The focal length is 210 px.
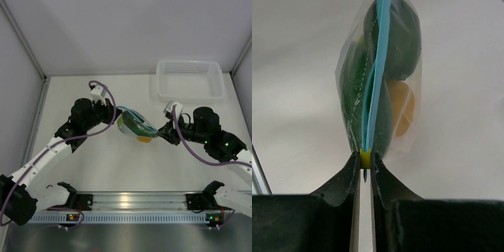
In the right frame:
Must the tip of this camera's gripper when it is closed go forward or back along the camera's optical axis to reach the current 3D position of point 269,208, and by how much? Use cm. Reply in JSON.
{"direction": "back", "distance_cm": 11.7}

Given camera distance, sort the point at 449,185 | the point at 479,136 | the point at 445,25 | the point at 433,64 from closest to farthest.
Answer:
the point at 449,185 → the point at 479,136 → the point at 433,64 → the point at 445,25

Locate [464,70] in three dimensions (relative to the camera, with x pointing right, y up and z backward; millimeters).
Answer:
(199, 128, -476)

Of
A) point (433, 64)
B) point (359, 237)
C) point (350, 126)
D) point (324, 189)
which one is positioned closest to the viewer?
point (324, 189)

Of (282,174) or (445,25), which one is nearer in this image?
(282,174)

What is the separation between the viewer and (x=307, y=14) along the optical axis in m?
0.508

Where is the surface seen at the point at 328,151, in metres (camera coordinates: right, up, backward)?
(-0.098, -0.050, -0.400)

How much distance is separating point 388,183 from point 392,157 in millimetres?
316

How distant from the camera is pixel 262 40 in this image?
18.83 inches

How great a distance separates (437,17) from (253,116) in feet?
1.622

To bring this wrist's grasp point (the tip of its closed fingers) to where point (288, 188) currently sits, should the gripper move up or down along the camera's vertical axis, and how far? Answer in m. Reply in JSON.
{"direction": "down", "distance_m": 0.094}

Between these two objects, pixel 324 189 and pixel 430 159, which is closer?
pixel 324 189

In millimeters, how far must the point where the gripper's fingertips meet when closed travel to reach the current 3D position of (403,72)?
90

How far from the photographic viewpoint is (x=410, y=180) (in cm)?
38.9

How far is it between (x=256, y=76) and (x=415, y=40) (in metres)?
0.395

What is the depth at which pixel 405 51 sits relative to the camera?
0.622 feet

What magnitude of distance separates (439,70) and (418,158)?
211 mm

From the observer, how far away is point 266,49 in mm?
469

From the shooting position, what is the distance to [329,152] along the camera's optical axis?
0.399 meters

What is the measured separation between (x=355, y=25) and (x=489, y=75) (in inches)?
13.29

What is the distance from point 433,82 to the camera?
462 mm

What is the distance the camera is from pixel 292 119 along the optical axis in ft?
1.368

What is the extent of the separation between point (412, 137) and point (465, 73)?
20.2 centimetres

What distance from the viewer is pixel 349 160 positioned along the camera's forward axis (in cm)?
12.4

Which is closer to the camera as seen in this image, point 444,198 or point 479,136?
point 444,198

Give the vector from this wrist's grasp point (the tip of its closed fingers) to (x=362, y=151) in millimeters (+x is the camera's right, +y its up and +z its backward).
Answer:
(-2, 4, 1)

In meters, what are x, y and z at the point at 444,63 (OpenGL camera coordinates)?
(0.153, 0.144, -0.480)
